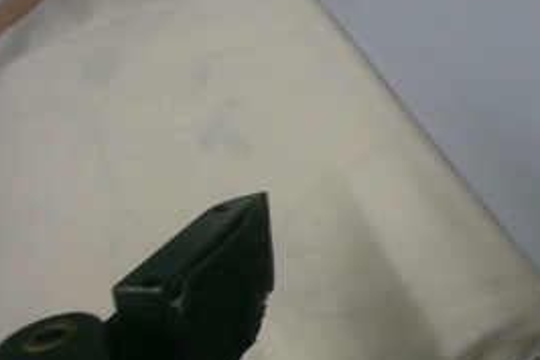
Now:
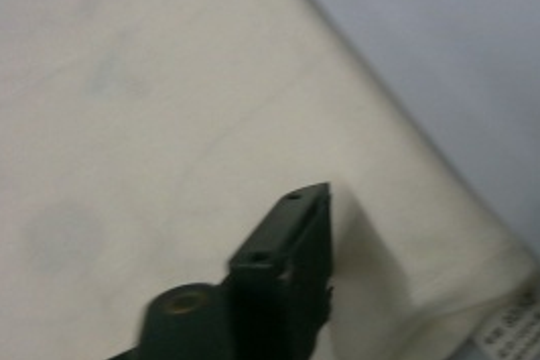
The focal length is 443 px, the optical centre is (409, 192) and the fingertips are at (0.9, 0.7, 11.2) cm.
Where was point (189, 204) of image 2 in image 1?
[288, 245]
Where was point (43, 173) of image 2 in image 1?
[167, 214]
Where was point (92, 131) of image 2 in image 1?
[206, 181]
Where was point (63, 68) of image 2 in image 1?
[182, 127]
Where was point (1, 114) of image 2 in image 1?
[131, 163]
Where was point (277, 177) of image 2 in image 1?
[360, 229]
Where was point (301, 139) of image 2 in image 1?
[380, 198]
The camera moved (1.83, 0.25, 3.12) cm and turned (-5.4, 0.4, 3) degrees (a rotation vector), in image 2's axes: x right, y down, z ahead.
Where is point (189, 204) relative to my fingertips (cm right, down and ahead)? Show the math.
Same point in image 1: (288, 245)
Lens distortion: small
Without the rotation = (288, 245) rotated by (5.4, -0.4, -3) degrees = (287, 209)
Disparity in x = 287 - 189 = 98 px
Pixels from centre = 287 - 409 = -122 px
Depth = (focal length · move right - pixels from centre · move ahead) / disparity = (443 · 1.83 - (-122) · 3.12) / 98 = (810.69 - (-380.64)) / 98 = 1191.33 / 98 = 12.2 cm
Right of the camera = (x - centre x) · depth / focal length = (189 - 409) · 12.2 / 443 = -6.1 cm
Down from the camera = (y - centre y) · depth / focal length = (204 - 192) · 12.2 / 443 = 0.3 cm
Offset = (right, down, depth) - fingertips = (-6.1, 0.3, 12.2) - (0.9, 0.7, 11.2) = (-7.0, -0.4, 1.0) cm
Would closing now pinch that exact spot? no
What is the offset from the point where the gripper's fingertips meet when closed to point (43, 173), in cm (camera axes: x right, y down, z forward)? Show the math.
Same point in image 1: (167, 214)
Lens distortion: small
Without the rotation = (167, 214) rotated by (5.4, -0.4, -3) degrees = (164, 185)
Disparity in x = 164 - 43 = 121 px
Pixels from centre = 164 - 409 = -245 px
Depth = (focal length · move right - pixels from centre · move ahead) / disparity = (443 · 1.83 - (-245) · 3.12) / 121 = (810.69 - (-764.4)) / 121 = 1575.09 / 121 = 13.0 cm
Right of the camera = (x - centre x) · depth / focal length = (43 - 409) · 13.0 / 443 = -10.7 cm
Down from the camera = (y - centre y) · depth / focal length = (173 - 192) · 13.0 / 443 = -0.6 cm
Offset = (right, down, depth) - fingertips = (-10.7, -0.6, 13.0) - (0.9, 0.7, 11.2) = (-11.6, -1.3, 1.8) cm
Would closing now pinch that exact spot? no
